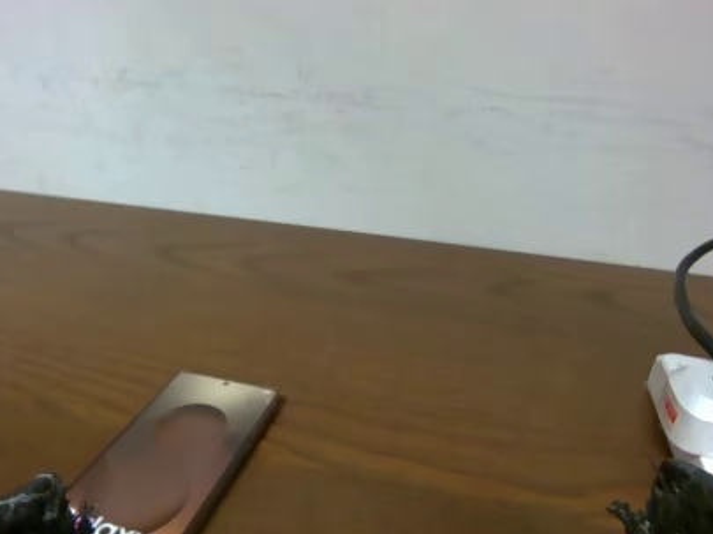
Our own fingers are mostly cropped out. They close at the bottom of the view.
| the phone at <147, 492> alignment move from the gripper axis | left: 10.8 cm / down: 14.2 cm |
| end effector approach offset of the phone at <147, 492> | 16.5 cm |
